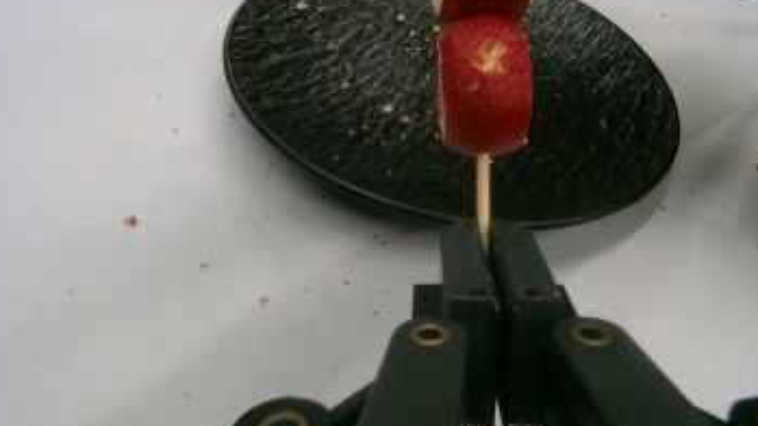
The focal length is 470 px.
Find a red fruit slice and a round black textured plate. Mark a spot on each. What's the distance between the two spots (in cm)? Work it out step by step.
Red fruit slice: at (483, 53), depth ≈ 9.1 cm
Round black textured plate: at (331, 59), depth ≈ 21.8 cm
Offset across the image ≈ 7.3 cm
Depth offset = 21.8 - 9.1 = 12.7 cm
Total distance = √(offset across the image² + depth offset²) = √(7.3² + 12.7²) = 14.6 cm
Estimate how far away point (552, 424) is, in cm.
7.6
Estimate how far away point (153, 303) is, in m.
0.145
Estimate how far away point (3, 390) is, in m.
0.124
